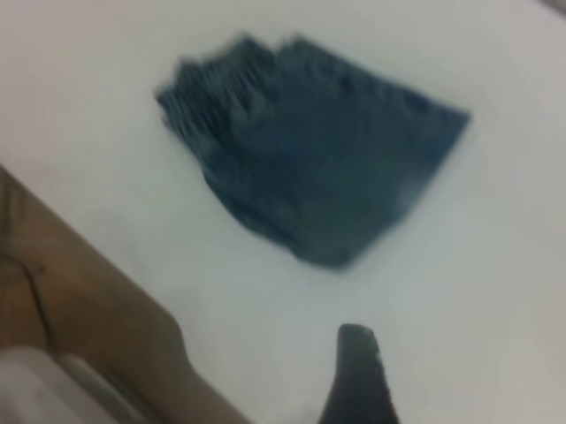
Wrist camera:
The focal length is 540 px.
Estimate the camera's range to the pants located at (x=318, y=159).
57.6 centimetres

